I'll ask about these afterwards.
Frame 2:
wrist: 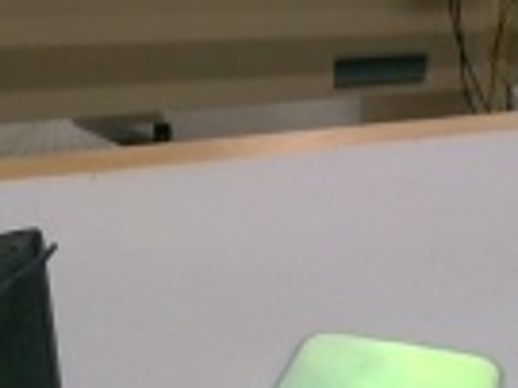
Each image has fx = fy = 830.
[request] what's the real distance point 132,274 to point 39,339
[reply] As the crow flies, point 132,274 to point 39,339 is 27.3 centimeters.
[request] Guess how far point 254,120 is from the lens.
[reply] Relative to the camera, point 254,120 sits at a depth of 166.9 centimeters.
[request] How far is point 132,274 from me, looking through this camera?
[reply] In this image, the depth of point 132,274 is roughly 36.4 centimeters.
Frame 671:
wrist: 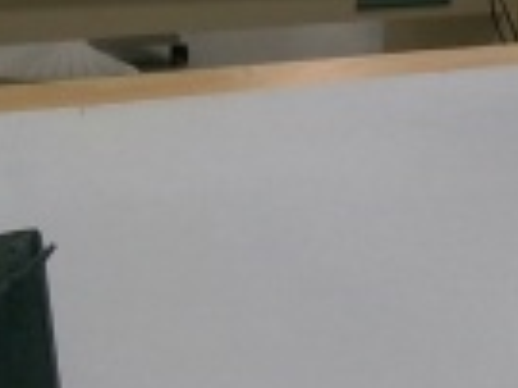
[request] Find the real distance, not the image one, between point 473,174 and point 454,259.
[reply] Measured point to point, point 473,174 and point 454,259 are 7.6 centimeters apart.
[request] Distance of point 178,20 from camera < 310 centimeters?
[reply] Yes
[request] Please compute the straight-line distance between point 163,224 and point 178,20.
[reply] The distance from point 163,224 to point 178,20 is 124.7 centimeters.
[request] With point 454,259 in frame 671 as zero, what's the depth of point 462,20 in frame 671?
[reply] Along the optical axis, point 462,20 in frame 671 is offset behind point 454,259 in frame 671 by 139.3 centimeters.
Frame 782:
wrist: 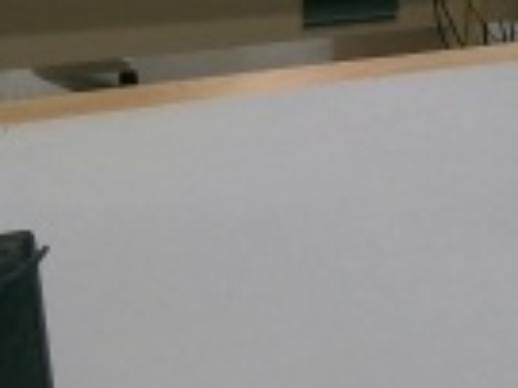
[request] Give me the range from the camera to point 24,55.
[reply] The z-distance from the camera to point 24,55 is 146.6 centimeters.
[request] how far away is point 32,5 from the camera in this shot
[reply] In this image, the depth of point 32,5 is roughly 143.5 centimeters.
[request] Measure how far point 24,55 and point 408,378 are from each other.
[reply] The distance separating point 24,55 and point 408,378 is roughly 133.4 centimeters.
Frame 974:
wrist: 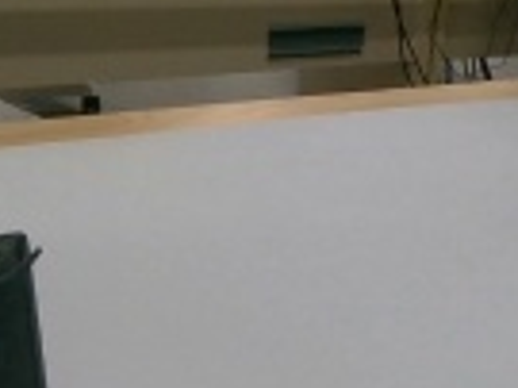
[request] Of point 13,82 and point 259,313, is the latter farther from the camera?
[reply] No
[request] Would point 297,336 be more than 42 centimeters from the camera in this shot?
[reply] No
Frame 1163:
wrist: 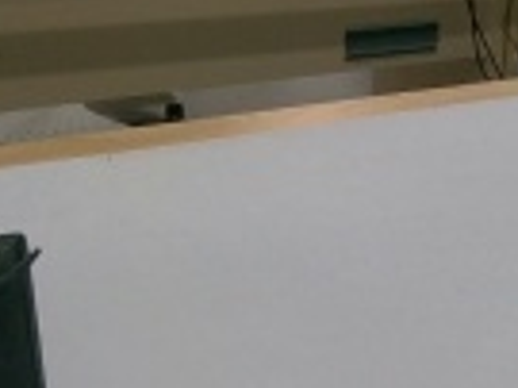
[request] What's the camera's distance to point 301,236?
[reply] The estimated depth of point 301,236 from the camera is 36.7 centimeters.
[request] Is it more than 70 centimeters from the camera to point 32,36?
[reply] Yes
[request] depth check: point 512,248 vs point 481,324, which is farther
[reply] Between point 512,248 and point 481,324, the one lying at greater depth is point 512,248.
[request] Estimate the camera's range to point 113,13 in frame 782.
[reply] The distance from the camera to point 113,13 in frame 782 is 149.0 centimeters.
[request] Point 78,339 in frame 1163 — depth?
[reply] The estimated depth of point 78,339 in frame 1163 from the camera is 29.9 centimeters.
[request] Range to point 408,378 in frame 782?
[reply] Point 408,378 in frame 782 sits 23.9 centimeters from the camera.
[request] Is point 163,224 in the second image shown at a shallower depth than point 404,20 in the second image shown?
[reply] Yes
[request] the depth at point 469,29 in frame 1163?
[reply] The z-distance from the camera to point 469,29 in frame 1163 is 172.8 centimeters.
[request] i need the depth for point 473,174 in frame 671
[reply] The estimated depth of point 473,174 in frame 671 from the camera is 36.6 centimeters.
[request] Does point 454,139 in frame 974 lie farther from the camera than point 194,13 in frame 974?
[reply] No
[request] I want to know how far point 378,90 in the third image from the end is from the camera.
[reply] Point 378,90 in the third image from the end has a depth from the camera of 47.2 centimeters.
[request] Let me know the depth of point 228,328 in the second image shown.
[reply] Relative to the camera, point 228,328 in the second image shown sits at a depth of 26.5 centimeters.
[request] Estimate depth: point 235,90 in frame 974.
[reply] The distance between the lens and point 235,90 in frame 974 is 182.1 centimeters.
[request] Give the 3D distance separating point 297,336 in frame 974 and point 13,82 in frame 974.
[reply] Point 13,82 in frame 974 lies at a distance from point 297,336 in frame 974 of about 129.6 centimeters.
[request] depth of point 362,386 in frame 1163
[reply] Point 362,386 in frame 1163 sits 26.7 centimeters from the camera.
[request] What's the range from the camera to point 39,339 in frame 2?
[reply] Point 39,339 in frame 2 appears at a camera distance of 9.3 centimeters.
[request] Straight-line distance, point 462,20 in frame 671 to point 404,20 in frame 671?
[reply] A string stretched from point 462,20 in frame 671 to point 404,20 in frame 671 would measure 13.3 centimeters.
